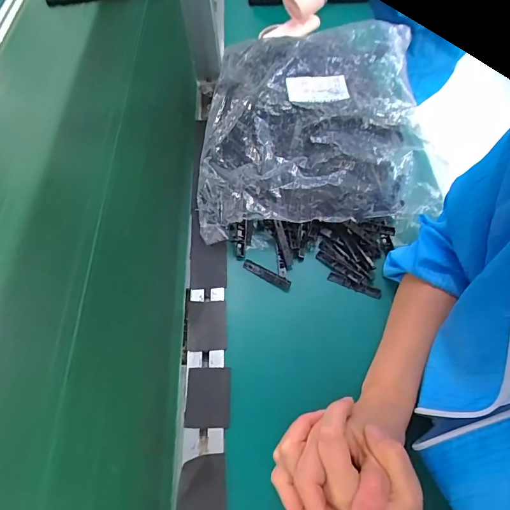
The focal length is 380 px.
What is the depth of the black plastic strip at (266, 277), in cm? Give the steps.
Opposite edges: (243, 262), (290, 287)
Physical size ≈ 6.5 cm
Size in pixels = √((290 − 243)² + (287 − 262)²) = 53 px
Depth = focal length × physical size ÷ size in pixels = 380 × 6.5 ÷ 53 = 46.6 cm
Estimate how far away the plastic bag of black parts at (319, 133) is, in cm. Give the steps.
Opposite edges: (196, 196), (443, 198)
Physical size ≈ 34.7 cm
Size in pixels = √((443 − 196)² + (198 − 196)²) = 247 px
Depth = focal length × physical size ÷ size in pixels = 380 × 34.7 ÷ 247 = 53.4 cm
